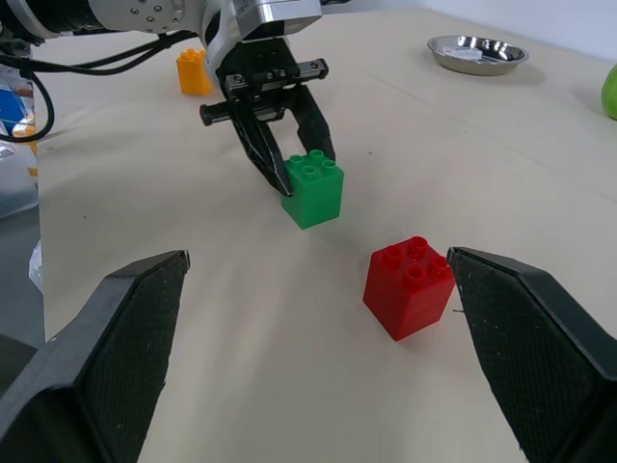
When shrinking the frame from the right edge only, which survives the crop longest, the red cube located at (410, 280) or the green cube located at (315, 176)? the green cube
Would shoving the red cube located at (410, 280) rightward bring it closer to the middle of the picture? no
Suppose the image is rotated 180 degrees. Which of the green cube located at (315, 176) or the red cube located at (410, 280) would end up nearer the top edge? the red cube
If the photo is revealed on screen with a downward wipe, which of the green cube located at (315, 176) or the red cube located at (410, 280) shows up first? the green cube
